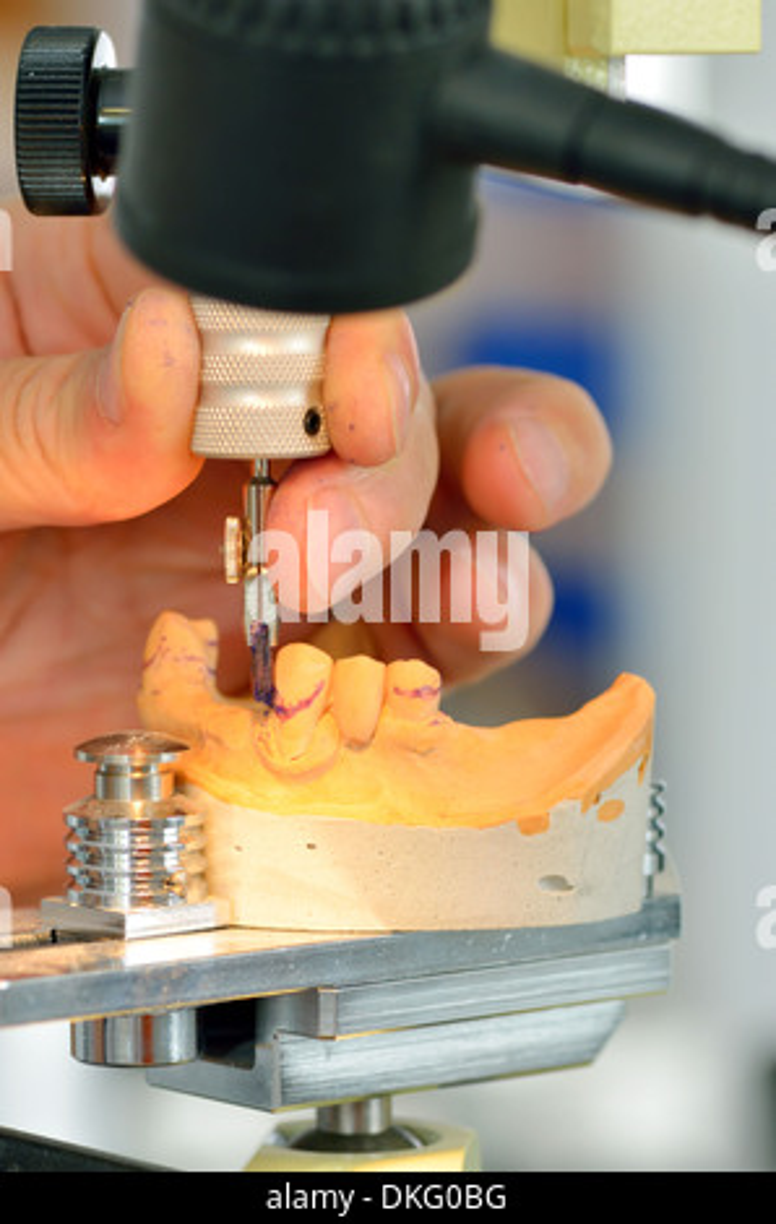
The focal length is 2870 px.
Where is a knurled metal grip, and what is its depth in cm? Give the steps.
Position in the image: (63, 121)
Edges: (61, 214), (63, 27)
Apparent span = sqrt((63 - 61)^2 + (214 - 27)^2) = 187 px
Actual span: about 2.1 cm
Distance from the camera = focal length * actual span / apparent span = 2870 * 2.1 / 187 = 32.2 cm
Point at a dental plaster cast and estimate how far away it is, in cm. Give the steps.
Position in the image: (399, 795)
Edges: (144, 722), (644, 842)
Apparent span = sqrt((644 - 144)^2 + (842 - 722)^2) = 514 px
Actual span: about 6.9 cm
Distance from the camera = focal length * actual span / apparent span = 2870 * 6.9 / 514 = 38.5 cm
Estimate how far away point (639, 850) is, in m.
0.395
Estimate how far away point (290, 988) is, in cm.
36.7
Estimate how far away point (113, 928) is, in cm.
36.8
